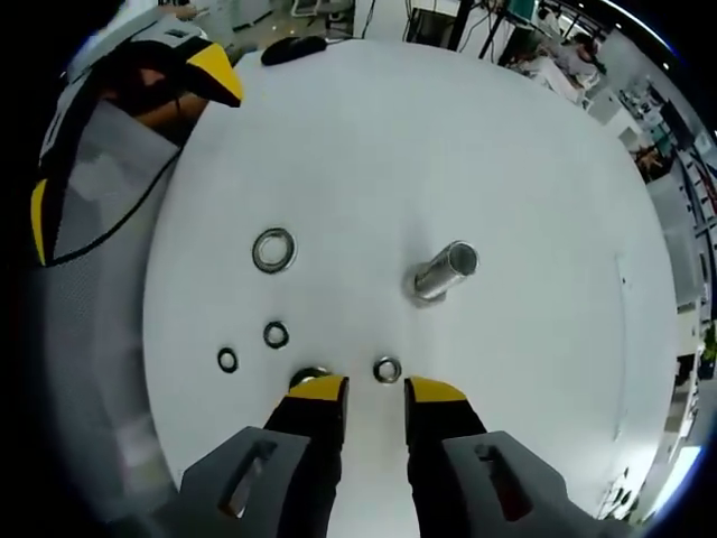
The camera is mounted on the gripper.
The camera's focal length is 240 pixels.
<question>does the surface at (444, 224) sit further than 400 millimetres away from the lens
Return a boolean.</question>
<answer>false</answer>
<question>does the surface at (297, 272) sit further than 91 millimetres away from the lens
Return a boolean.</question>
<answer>true</answer>
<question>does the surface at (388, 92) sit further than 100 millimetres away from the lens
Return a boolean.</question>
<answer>true</answer>
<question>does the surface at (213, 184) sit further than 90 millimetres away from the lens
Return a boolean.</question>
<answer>true</answer>
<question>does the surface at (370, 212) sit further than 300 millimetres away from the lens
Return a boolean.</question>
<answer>false</answer>
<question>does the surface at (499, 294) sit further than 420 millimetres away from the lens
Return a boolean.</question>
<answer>false</answer>
